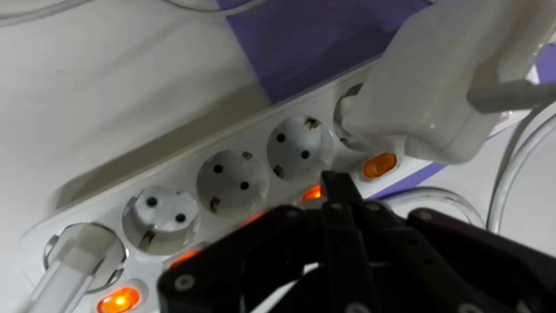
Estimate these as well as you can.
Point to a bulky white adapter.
[425, 87]
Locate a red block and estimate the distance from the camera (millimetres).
This image doesn't seem to have a red block in it.
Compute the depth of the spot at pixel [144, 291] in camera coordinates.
176 mm
